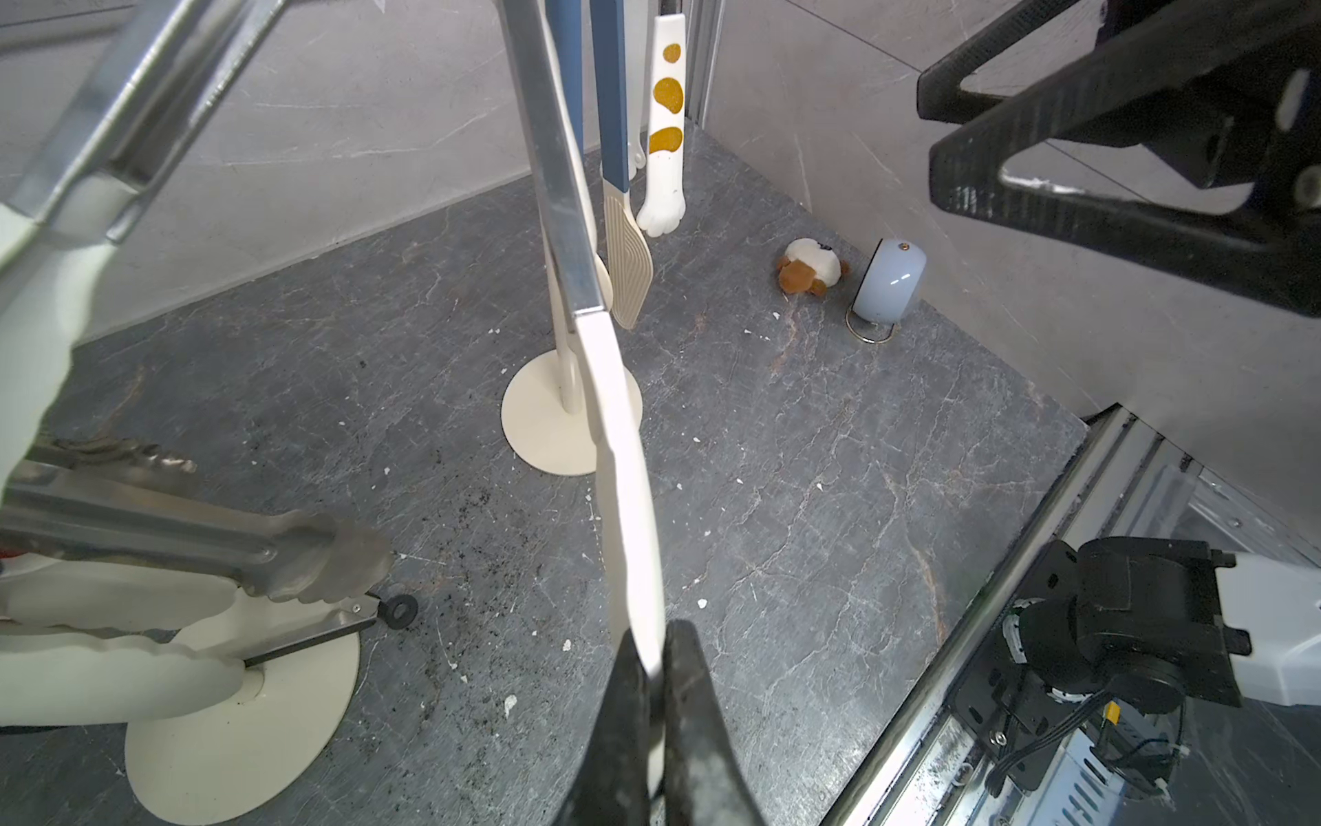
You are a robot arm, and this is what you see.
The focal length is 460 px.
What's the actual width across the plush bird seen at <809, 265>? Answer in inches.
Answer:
3.1 inches or so.
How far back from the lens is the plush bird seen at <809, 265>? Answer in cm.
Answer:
The depth is 57.0 centimetres.
